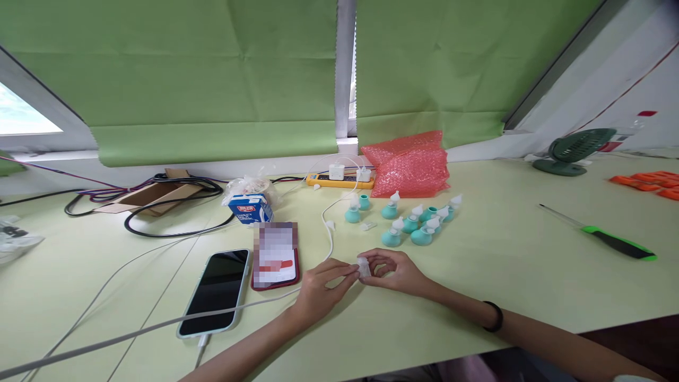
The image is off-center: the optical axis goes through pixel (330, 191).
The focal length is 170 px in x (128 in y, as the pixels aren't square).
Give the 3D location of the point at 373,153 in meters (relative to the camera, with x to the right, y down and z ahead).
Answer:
(0.137, -0.162, 0.536)

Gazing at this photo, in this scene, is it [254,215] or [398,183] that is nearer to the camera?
[254,215]

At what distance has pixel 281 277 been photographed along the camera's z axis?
291 mm

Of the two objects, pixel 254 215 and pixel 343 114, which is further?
pixel 343 114

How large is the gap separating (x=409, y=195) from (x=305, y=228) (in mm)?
317

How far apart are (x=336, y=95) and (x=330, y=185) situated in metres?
0.355

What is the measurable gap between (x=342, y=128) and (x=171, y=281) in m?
0.667

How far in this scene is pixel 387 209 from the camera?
40.7cm

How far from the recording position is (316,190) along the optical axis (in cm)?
53.0

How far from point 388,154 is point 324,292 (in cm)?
47.8

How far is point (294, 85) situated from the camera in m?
0.463

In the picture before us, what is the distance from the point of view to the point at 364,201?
432 millimetres

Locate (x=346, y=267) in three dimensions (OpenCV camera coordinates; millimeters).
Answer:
(24, 148, 250)

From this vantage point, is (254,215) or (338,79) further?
(338,79)

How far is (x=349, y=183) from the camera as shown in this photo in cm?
50.6

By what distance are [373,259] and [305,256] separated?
0.136m

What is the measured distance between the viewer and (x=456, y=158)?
668mm

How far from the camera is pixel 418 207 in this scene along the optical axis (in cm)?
33.5

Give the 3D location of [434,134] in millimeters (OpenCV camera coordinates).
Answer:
(316, -232, 510)

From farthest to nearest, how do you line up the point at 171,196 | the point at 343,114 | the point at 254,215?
the point at 343,114 > the point at 171,196 > the point at 254,215

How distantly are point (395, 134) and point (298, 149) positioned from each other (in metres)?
0.324

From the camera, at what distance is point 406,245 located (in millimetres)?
356

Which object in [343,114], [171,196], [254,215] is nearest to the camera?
[254,215]
